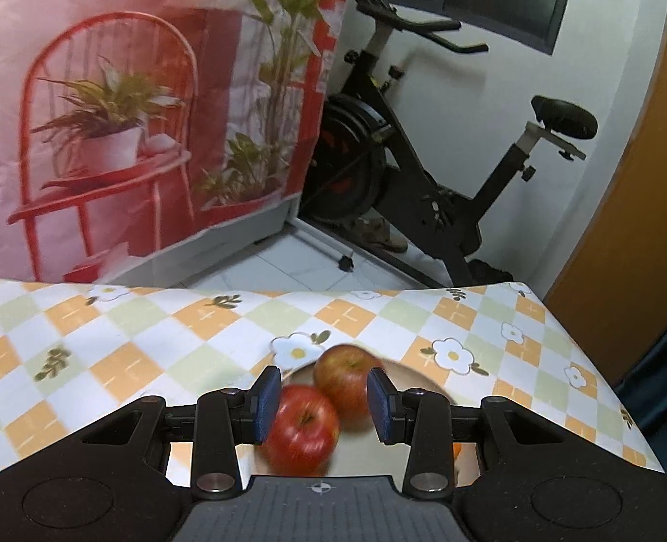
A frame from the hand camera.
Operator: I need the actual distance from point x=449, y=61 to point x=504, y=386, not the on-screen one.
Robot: 1246 mm
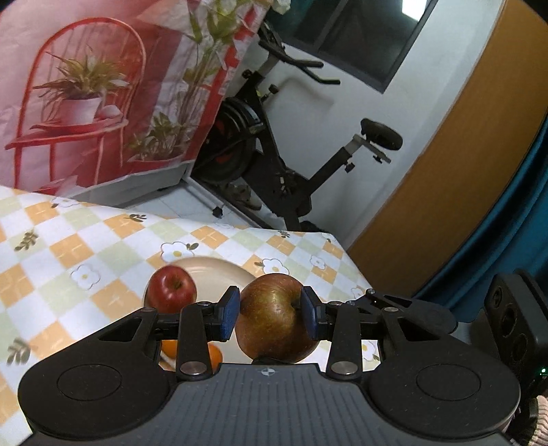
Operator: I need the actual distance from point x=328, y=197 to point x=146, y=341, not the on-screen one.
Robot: 1481 mm
